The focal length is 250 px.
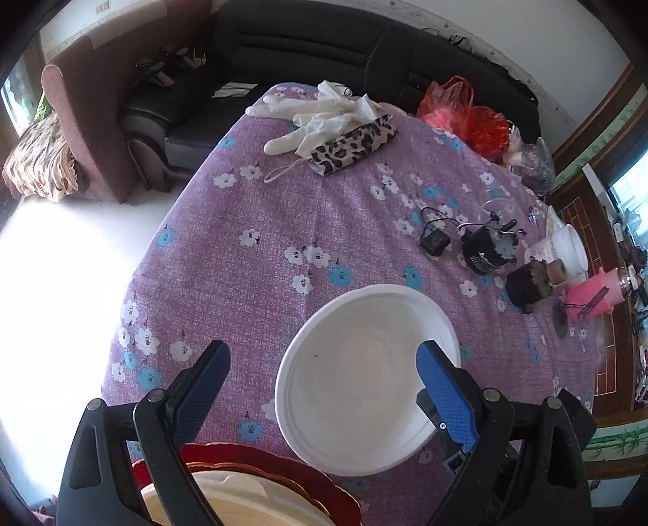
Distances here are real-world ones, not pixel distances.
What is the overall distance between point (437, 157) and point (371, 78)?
0.847 metres

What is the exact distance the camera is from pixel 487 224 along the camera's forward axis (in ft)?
0.855

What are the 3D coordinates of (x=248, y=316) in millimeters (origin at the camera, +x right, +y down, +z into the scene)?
(-67, 38, 212)

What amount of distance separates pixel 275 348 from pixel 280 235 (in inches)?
4.42

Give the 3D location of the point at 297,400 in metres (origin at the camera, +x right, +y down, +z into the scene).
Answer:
(-0.020, 0.095, 0.168)

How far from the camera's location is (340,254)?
25.9 centimetres

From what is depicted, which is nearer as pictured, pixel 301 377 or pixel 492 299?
pixel 301 377

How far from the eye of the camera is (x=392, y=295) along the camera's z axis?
0.589 feet

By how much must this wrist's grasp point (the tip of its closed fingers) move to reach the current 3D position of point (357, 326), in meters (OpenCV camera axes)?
(0.029, 0.011, 0.077)

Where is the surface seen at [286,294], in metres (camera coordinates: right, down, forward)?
(-0.035, 0.020, 0.231)

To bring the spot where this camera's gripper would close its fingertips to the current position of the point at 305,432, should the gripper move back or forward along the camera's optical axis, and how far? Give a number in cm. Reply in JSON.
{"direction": "forward", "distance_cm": 2.5}

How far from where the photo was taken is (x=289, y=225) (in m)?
0.258

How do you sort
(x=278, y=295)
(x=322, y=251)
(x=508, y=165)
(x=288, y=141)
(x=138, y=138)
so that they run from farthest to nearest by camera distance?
(x=508, y=165) > (x=138, y=138) > (x=288, y=141) > (x=322, y=251) > (x=278, y=295)

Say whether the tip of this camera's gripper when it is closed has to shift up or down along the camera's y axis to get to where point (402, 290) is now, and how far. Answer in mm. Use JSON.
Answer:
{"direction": "up", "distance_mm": 22}

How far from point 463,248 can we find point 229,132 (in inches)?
14.44

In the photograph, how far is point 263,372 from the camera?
0.198 m

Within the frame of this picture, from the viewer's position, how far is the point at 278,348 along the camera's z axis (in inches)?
8.19

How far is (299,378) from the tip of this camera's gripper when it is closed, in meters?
0.068

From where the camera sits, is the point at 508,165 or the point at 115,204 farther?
the point at 115,204

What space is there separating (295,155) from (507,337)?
1.231 feet

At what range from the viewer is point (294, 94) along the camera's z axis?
13.62 inches

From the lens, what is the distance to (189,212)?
23.3 cm

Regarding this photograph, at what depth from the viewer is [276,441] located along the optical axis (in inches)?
7.04

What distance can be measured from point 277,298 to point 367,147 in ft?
0.770

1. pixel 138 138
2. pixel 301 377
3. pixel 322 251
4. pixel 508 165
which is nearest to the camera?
pixel 301 377

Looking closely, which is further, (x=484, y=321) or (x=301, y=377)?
(x=484, y=321)

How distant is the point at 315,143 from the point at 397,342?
0.833ft
